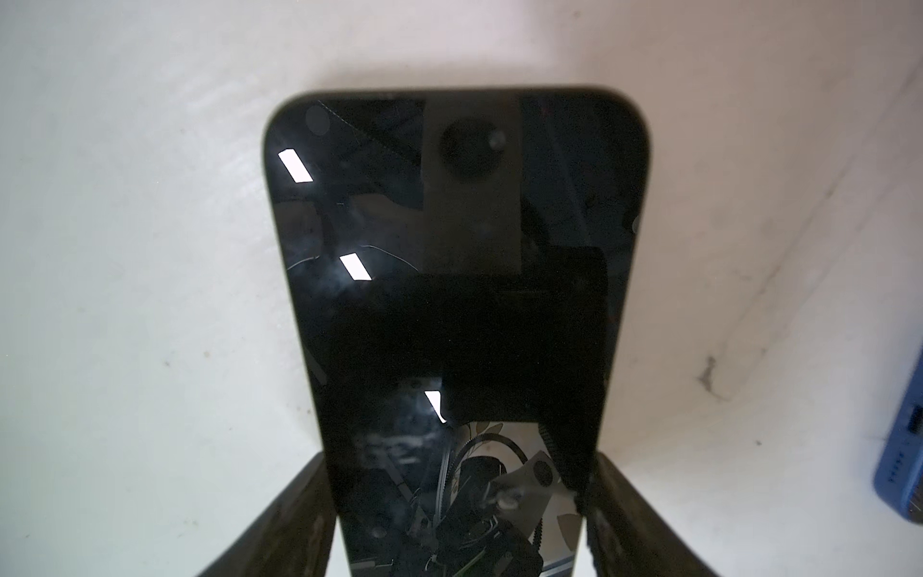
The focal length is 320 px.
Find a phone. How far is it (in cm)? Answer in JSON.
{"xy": [440, 465], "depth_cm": 8.9}
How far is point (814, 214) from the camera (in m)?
0.070
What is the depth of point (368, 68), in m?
0.061
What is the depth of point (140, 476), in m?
0.097
